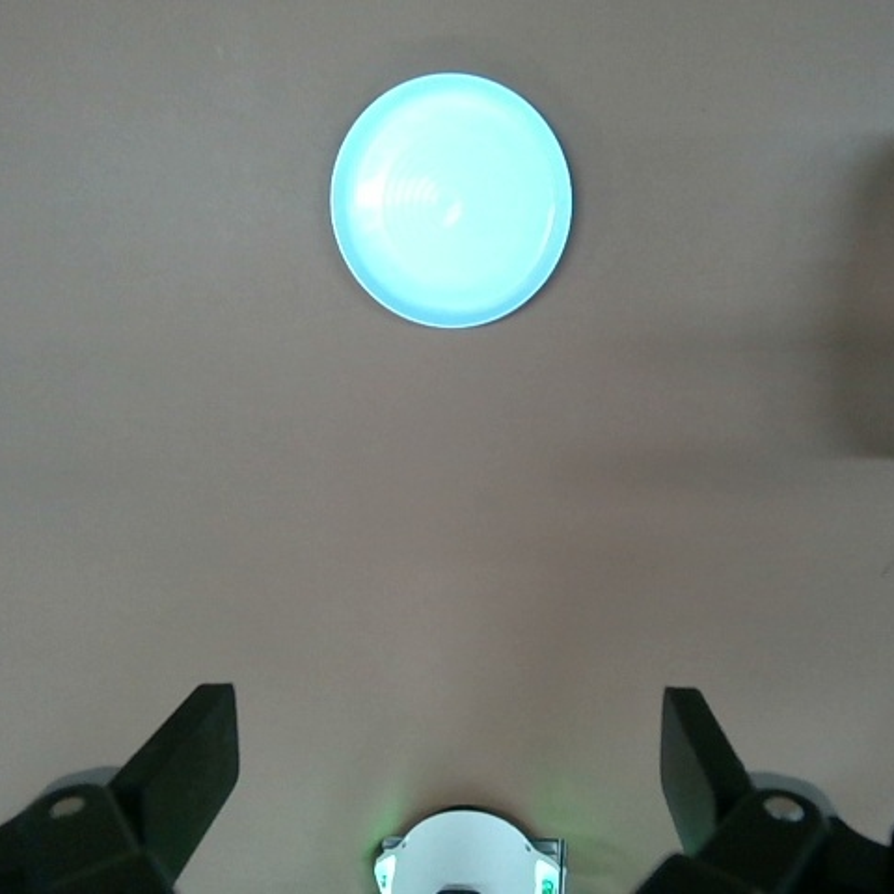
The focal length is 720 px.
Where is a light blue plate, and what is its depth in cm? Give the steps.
Pixel: (453, 177)
Endpoints: (451, 75), (451, 326)
Apparent size = 326 - 75 = 251 px
True size ≈ 18.5 cm
Depth = focal length × true size / apparent size = 720 × 18.5 / 251 = 53.1 cm
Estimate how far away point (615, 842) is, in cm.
73.0
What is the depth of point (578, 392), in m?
0.605
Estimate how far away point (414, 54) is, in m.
0.538
